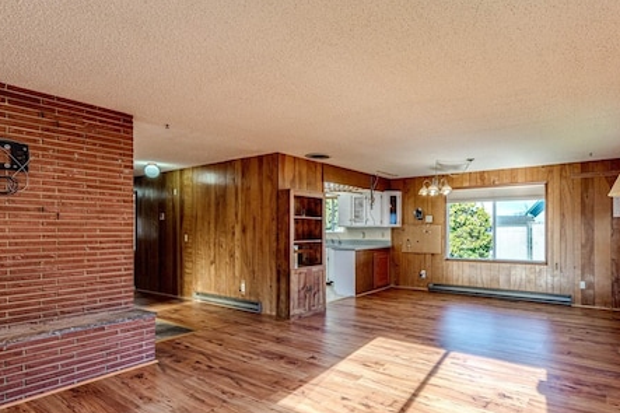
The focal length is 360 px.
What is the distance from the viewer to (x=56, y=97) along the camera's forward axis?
361cm

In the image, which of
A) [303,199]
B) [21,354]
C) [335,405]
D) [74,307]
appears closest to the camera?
[335,405]

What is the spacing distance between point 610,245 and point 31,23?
694 cm

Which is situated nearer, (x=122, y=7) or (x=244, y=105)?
(x=122, y=7)

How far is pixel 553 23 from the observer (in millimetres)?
1918

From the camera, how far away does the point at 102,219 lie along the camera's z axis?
3.81m

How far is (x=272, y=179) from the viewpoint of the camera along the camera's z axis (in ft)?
18.2

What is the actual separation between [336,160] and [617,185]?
13.0ft

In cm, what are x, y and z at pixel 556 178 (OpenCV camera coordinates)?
(415, -47, 559)

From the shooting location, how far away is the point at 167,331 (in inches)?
188

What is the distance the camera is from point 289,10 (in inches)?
79.2

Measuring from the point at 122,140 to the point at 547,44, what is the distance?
3802mm

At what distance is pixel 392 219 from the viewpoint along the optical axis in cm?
754

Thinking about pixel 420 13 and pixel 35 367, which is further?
pixel 35 367

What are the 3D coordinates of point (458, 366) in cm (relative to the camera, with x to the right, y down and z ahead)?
(137, 147, 305)

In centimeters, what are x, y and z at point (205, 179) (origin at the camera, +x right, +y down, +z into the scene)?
(-174, -42, 666)

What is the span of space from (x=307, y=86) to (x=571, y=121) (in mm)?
2773

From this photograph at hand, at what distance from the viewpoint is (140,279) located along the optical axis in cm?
798

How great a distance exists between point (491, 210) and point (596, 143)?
2341 millimetres

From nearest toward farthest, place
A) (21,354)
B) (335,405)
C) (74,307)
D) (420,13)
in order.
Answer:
(420,13) → (335,405) → (21,354) → (74,307)

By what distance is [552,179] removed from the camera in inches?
222

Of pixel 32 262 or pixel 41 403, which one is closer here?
pixel 41 403

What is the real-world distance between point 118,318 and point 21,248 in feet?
3.03
